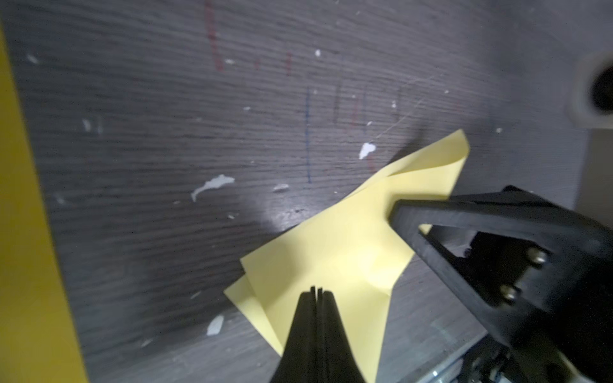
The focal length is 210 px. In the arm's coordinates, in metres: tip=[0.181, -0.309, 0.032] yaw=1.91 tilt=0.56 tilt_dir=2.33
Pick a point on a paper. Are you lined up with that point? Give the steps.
Paper: at (331, 251)
Where the gripper would land: (296, 282)
Offset right in the picture ≈ 0.021 m
Offset up in the picture ≈ 0.011 m
Picture right, in the arm's axes = (cos(yaw), sin(yaw)) = (cos(1.91), sin(1.91)) = (-0.333, 0.943)
Picture up, in the arm's axes = (-sin(yaw), cos(yaw)) = (-0.943, -0.333)
Move = offset right · picture right + offset up · picture up = 0.021 · (-0.333, 0.943) + 0.011 · (-0.943, -0.333) = (-0.017, 0.016) m
New position = tip + move = (0.181, -0.309) + (-0.017, 0.016) = (0.164, -0.293) m
Distance to move = √((-0.017)² + 0.016²) = 0.023 m
Lined up (within 0.02 m)? 0.023 ≥ 0.02, so no
